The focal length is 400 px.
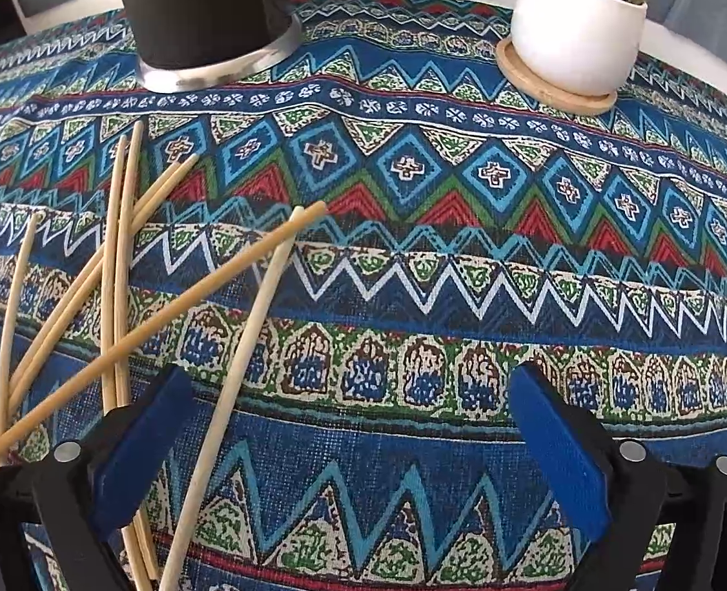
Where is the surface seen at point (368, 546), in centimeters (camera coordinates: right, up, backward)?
(0.2, -7.1, -9.6)

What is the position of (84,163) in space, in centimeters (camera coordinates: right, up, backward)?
(-14.7, 6.7, -16.3)

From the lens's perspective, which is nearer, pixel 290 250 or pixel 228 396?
pixel 228 396

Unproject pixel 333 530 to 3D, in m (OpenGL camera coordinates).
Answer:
(-0.008, -0.067, -0.099)

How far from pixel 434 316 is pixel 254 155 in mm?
102

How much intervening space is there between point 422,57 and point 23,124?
27.8 cm

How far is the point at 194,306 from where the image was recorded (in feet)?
0.420

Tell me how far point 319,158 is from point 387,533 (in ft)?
0.466

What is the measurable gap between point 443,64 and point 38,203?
0.783 ft

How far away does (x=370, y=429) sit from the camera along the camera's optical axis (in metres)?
0.113

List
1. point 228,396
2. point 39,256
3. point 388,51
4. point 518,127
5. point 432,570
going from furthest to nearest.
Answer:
point 388,51 → point 518,127 → point 39,256 → point 228,396 → point 432,570

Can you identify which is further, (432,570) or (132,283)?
(132,283)

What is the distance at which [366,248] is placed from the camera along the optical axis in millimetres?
141

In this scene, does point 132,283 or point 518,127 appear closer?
point 132,283

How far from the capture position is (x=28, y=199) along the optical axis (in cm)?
15.0

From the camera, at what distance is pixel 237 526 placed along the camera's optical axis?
0.320 ft

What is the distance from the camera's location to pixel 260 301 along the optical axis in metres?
0.128

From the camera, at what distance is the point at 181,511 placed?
0.097m

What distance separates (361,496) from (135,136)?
0.591 ft

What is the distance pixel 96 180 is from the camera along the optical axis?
15.7 cm

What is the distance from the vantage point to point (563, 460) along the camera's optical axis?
0.075 metres

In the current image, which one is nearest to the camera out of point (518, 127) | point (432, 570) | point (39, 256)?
point (432, 570)
